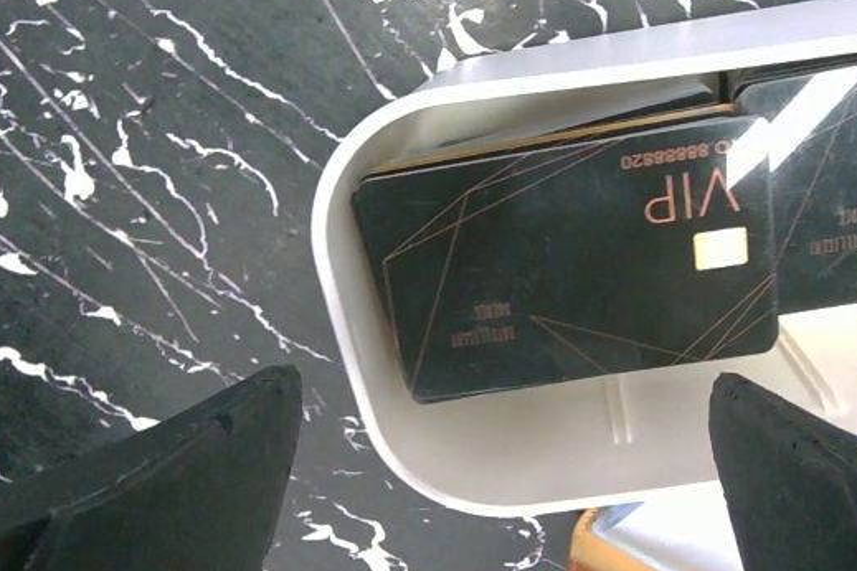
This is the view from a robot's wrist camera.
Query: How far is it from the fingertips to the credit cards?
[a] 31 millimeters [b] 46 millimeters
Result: a
